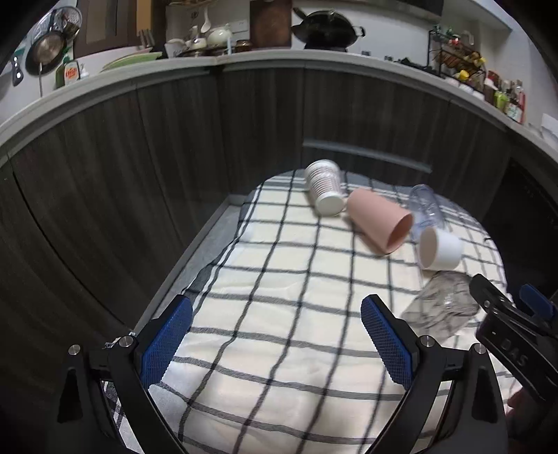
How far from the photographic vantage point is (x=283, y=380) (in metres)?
0.19

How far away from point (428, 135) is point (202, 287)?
0.95 metres

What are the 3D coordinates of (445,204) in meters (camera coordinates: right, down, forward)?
(0.436, -0.084, 0.421)

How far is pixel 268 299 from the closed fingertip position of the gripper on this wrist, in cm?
13.8

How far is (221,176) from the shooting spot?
1.03 metres

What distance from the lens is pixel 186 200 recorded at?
2.606 feet

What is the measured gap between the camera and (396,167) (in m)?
0.79

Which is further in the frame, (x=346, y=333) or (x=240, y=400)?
(x=346, y=333)

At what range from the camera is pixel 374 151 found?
78.3cm

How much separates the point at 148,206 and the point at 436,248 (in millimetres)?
743

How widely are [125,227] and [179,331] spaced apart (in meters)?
0.59

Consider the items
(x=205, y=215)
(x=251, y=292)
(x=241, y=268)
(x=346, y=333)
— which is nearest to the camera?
(x=346, y=333)

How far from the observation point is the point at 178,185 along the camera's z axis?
72.4 cm

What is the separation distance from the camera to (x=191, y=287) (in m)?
0.27

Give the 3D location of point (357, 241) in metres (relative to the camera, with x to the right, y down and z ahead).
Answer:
(0.135, 0.007, 0.337)

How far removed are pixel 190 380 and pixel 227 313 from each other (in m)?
0.10

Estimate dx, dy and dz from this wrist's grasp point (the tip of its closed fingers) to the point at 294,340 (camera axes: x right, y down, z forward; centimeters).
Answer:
(2.1, 8.1, 9.1)

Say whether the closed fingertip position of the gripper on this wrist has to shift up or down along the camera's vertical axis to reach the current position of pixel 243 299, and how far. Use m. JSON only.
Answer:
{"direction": "down", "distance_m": 0.044}

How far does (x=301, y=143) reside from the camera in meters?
0.86

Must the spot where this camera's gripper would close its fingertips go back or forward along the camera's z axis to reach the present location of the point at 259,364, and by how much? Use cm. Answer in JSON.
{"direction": "forward", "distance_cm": 6.9}

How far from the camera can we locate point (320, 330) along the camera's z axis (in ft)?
0.75

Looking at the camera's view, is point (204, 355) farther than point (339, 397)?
Yes

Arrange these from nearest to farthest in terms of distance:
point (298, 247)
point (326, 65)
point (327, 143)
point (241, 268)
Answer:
point (241, 268) → point (298, 247) → point (326, 65) → point (327, 143)

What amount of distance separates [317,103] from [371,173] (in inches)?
14.96

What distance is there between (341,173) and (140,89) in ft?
2.03

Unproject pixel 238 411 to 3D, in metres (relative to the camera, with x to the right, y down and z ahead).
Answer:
(-0.038, 0.172, 0.158)

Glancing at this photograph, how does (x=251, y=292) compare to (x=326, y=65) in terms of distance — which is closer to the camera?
(x=251, y=292)
